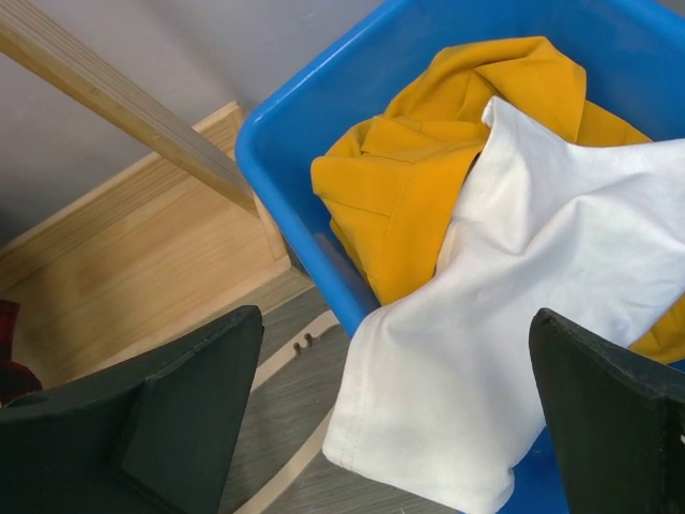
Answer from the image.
<question>If I push the blue bin seen at 669,77 from its right side, will it move toward the centre or away from the centre of the photo?</question>
<answer>toward the centre</answer>
<question>Suppose a camera move to centre the blue bin seen at 669,77 is too small. Which side of centre will the blue bin seen at 669,77 still be on, right or left?</question>
<answer>right</answer>
